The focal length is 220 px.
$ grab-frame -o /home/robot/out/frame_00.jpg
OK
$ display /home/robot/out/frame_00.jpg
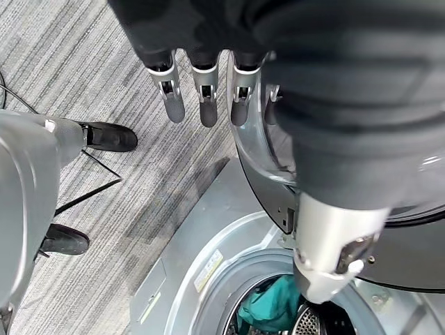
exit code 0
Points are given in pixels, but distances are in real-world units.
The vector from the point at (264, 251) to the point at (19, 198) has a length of 34 centimetres.
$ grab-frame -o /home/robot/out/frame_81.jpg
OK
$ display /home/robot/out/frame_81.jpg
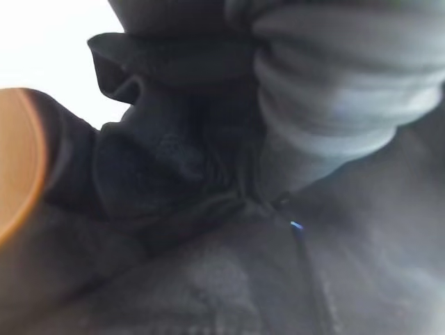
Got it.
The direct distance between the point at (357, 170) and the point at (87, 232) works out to 11 centimetres.
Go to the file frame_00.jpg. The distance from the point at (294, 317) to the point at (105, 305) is 54 centimetres.
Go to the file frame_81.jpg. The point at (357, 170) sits 9 centimetres from the camera.
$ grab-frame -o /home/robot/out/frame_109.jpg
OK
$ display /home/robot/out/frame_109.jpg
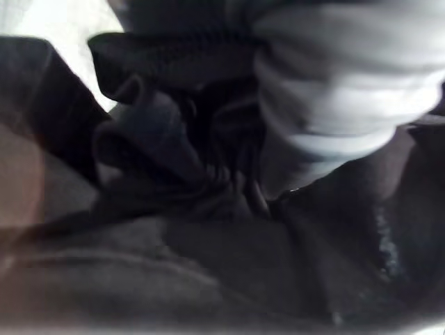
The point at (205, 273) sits 6 centimetres from the camera.
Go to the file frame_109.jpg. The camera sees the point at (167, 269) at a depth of 6 centimetres.
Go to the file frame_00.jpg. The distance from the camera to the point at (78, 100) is 49 centimetres.
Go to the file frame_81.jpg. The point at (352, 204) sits 9 centimetres from the camera.
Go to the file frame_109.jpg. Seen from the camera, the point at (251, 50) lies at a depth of 7 centimetres.
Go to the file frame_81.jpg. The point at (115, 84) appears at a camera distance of 10 centimetres.
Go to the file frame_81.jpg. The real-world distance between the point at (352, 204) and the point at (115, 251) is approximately 9 centimetres.
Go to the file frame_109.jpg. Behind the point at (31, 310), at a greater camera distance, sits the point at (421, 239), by 2 centimetres.
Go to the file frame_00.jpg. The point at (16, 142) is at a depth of 14 centimetres.
